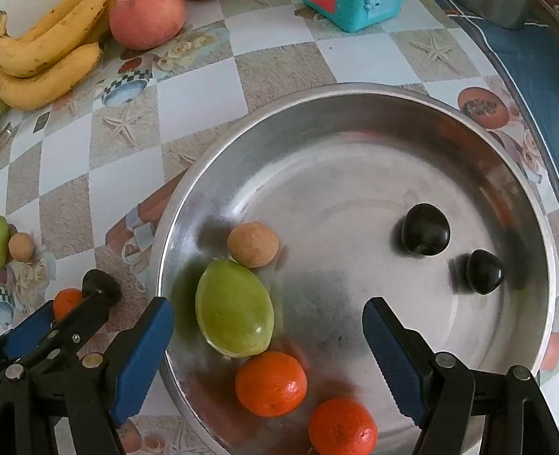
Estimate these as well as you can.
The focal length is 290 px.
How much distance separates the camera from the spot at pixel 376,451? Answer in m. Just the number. 0.127
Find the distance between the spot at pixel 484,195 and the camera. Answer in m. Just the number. 0.150
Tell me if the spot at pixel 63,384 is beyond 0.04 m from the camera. Yes
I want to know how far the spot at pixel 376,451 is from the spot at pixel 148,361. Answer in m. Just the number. 0.139
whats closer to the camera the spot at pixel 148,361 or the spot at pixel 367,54 spot at pixel 148,361
